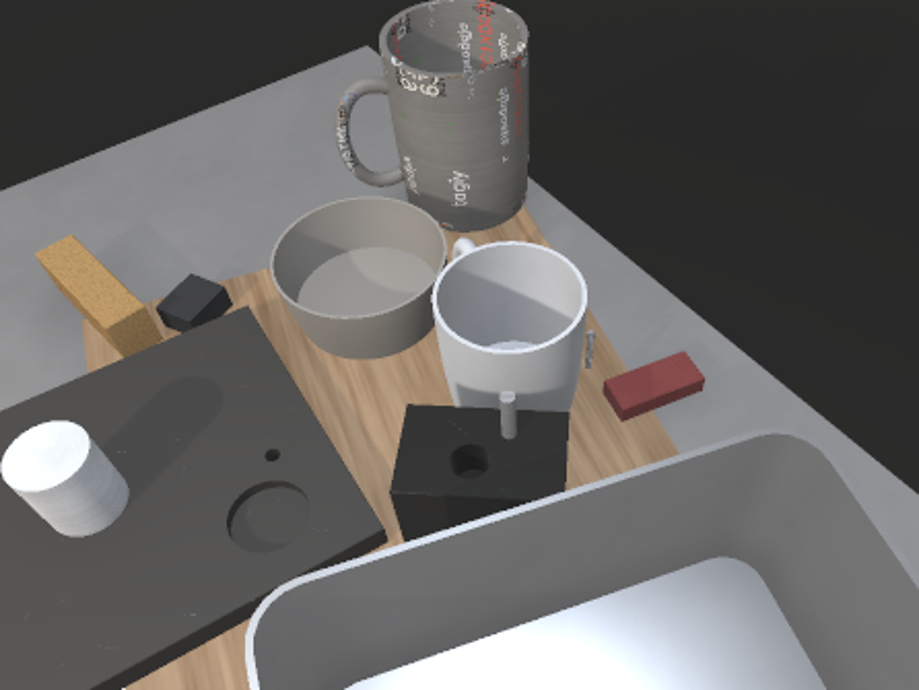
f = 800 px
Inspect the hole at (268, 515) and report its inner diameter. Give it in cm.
4.5 cm
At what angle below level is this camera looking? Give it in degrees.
49 degrees
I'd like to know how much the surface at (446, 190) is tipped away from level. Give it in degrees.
88 degrees
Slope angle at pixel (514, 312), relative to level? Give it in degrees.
87 degrees
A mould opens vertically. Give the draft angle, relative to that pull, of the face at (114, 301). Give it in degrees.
90 degrees
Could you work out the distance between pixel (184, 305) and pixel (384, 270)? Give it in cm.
13.2 cm
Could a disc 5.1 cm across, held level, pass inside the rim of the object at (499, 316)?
yes
